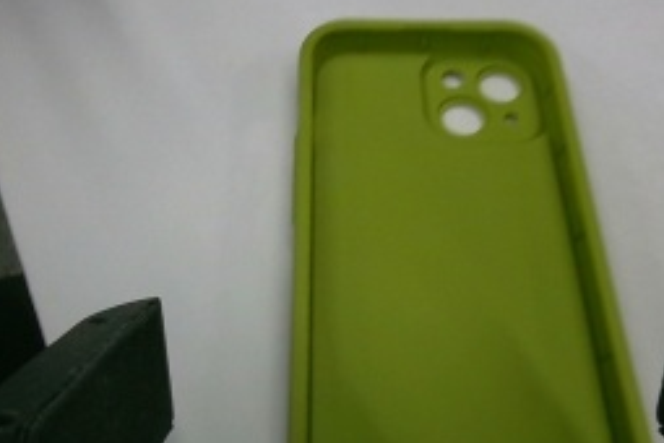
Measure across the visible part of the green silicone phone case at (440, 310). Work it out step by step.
Actual size: about 7.7 cm
Edge pixels: (295, 310), (615, 310)
Size in the image = 615 - 295 = 320 px
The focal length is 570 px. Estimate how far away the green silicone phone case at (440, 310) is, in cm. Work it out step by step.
Distance = focal length * actual size / size in the image = 570 * 7.7 / 320 = 13.7 cm
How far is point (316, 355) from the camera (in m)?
0.137
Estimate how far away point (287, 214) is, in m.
0.156
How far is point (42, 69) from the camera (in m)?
0.176
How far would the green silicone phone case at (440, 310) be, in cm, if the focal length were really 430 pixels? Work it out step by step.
Distance = focal length * actual size / size in the image = 430 * 7.7 / 320 = 10.3 cm
